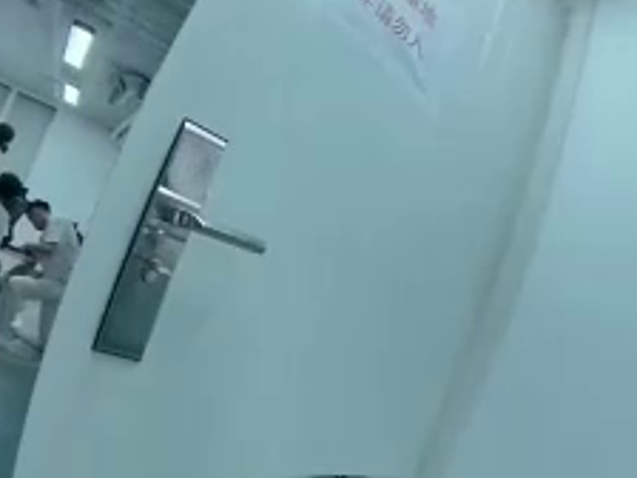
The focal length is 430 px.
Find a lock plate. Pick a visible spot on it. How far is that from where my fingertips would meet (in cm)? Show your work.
Where the fingertips would meet: pixel (360, 458), depth ≈ 11.0 cm
Lock plate: pixel (166, 237), depth ≈ 56.1 cm
Ahead = object depth - fingertip depth = 56.1 - 11.0 = 45.1 cm
Right of the fingertips ≈ -23.2 cm
Down from the fingertips ≈ -8.5 cm
Distance = sqrt(ahead^2 + right^2 + down^2) = sqrt(45.1^2 + (-23.2)^2 + (-8.5)^2) = 51.4 cm
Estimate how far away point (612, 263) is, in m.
0.87
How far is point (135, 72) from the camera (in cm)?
343.7
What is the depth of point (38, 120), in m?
4.00
